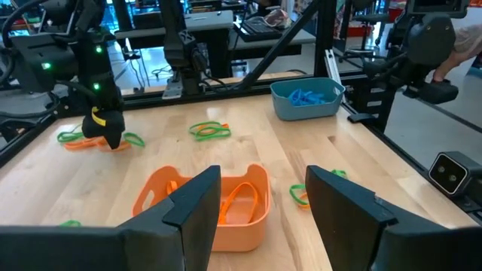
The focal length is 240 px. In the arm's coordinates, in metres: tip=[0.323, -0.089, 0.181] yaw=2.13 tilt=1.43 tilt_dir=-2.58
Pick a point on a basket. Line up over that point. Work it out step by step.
Basket: at (242, 236)
Spot straight below the gripper: below the image
Offset right in the image ≈ -0.019 m
Offset up in the image ≈ 0.088 m
Image right, in the arm's axes = (cos(yaw), sin(yaw)) = (cos(2.13), sin(2.13)) = (-0.531, 0.848)
Image up, in the arm's axes = (-sin(yaw), cos(yaw)) = (-0.848, -0.531)
Move = offset right · image right + offset up · image up = -0.019 · (-0.531, 0.848) + 0.088 · (-0.848, -0.531) = (-0.065, -0.063) m
Target = tip + move = (0.323, -0.089) + (-0.065, -0.063) = (0.258, -0.152) m
Length of the move = √((-0.065)² + (-0.063)²) = 0.091 m
Lined up to begin with (within 0.02 m)? 0.091 ≥ 0.02, so no
